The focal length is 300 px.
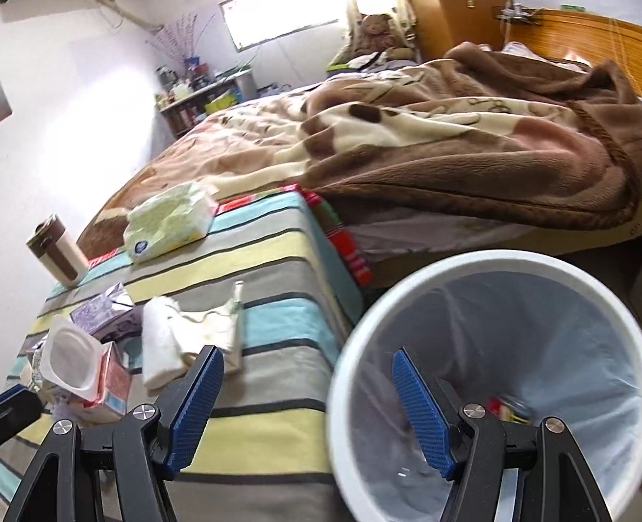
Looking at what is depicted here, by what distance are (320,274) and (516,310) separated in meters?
0.201

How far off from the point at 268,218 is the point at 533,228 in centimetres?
41.7

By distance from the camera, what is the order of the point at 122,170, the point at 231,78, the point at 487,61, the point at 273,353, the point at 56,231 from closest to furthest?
1. the point at 273,353
2. the point at 56,231
3. the point at 487,61
4. the point at 122,170
5. the point at 231,78

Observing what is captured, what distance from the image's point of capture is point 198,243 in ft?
1.248

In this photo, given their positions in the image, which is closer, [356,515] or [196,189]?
[356,515]

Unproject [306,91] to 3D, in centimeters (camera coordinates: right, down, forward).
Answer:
(-6.1, -83.2, 131.8)

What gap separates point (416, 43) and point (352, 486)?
2716 mm

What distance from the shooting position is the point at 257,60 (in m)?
2.145

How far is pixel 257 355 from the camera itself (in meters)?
0.221

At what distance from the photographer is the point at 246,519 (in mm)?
126

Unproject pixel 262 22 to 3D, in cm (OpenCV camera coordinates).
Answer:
(-45.5, -202.8, 192.2)

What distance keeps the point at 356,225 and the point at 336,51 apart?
2.344 m

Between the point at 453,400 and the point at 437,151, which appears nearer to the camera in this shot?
the point at 453,400

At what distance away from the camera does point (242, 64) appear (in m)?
2.157

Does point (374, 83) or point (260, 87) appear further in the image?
point (260, 87)

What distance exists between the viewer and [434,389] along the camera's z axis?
3.30 inches

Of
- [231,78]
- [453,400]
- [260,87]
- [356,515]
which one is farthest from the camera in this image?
[260,87]

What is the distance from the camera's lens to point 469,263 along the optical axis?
0.224 metres

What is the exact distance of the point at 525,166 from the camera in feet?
1.292

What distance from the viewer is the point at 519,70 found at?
62.9 centimetres

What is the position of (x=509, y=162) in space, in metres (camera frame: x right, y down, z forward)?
(0.304, -0.160, 0.397)

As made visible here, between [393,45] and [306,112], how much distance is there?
66.54 inches

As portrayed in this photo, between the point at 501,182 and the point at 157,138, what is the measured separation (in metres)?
2.337
